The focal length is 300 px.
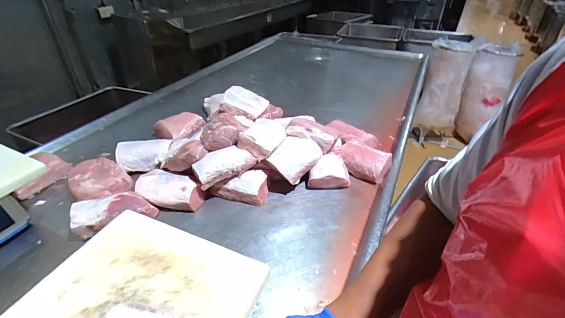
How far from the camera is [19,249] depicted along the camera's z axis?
727mm

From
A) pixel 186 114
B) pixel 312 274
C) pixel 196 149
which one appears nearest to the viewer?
pixel 312 274

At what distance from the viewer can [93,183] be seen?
0.820 meters

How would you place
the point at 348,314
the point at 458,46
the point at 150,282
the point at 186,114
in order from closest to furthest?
the point at 348,314 → the point at 150,282 → the point at 186,114 → the point at 458,46

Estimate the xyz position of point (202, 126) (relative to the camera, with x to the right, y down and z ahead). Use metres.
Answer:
(-0.312, -0.128, 1.169)

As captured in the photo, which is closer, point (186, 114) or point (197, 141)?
point (197, 141)

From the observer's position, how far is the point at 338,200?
2.798ft

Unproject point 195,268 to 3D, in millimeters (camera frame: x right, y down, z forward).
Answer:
(-135, 170, 464)

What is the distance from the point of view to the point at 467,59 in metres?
2.322

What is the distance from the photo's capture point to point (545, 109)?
0.204 m

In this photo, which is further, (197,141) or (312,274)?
(197,141)

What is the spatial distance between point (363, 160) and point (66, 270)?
2.521 ft

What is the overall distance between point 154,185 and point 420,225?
2.272ft

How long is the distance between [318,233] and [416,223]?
392mm

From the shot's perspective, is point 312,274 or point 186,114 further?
point 186,114

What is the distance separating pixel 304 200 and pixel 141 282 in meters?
0.492

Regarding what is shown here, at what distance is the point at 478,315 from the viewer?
0.621ft

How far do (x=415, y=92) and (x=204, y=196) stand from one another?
116.5cm

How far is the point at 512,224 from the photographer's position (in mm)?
188

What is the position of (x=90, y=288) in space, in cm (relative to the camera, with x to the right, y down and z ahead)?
(-28.6, 19.3, 44.4)

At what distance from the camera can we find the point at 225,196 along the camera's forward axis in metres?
0.847

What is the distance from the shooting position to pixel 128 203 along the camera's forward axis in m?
0.757

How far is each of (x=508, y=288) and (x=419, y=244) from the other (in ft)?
0.661
